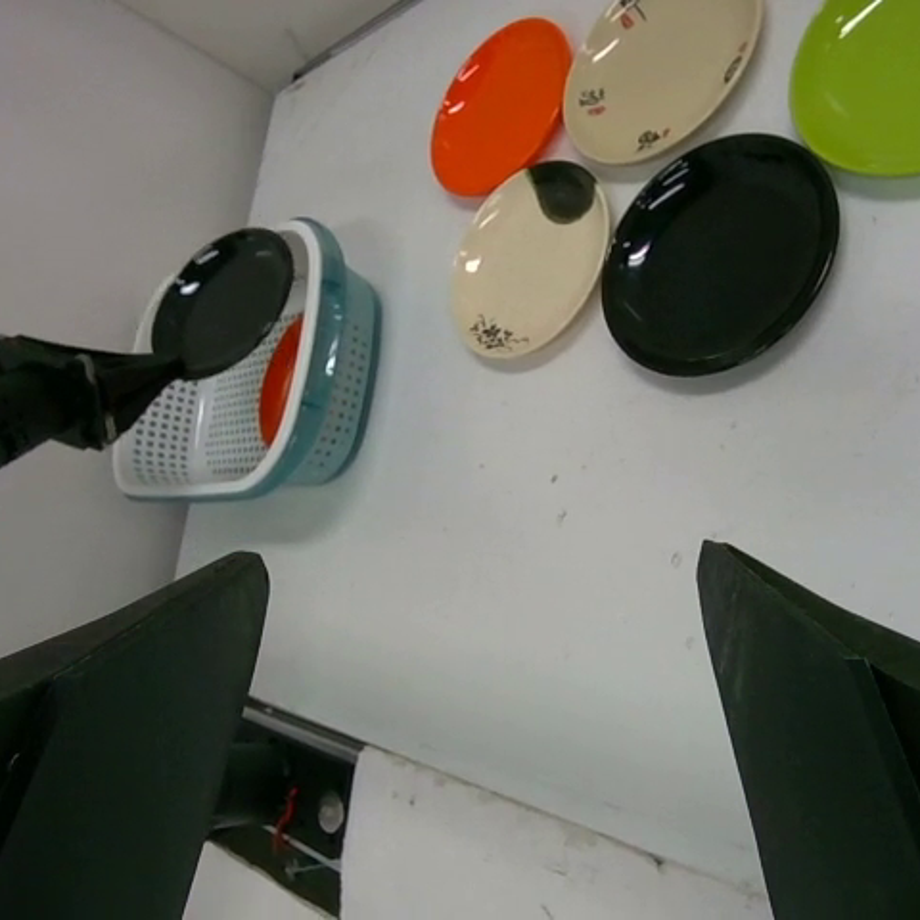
1. will need to grip the glossy black plate located at (719, 259), how wide is it
147 mm
2. how far away is the small round glossy orange plate located at (271, 378) from the lime green plate located at (907, 87)
571 mm
3. Q: distance between the white perforated plastic bin located at (194, 449) and the glossy black plate located at (719, 259)?
631 mm
4. I'd like the distance from the camera to the small round glossy orange plate located at (271, 378).
738 mm
5. What's the distance from my viewpoint to the lime green plate located at (907, 87)?
392 mm
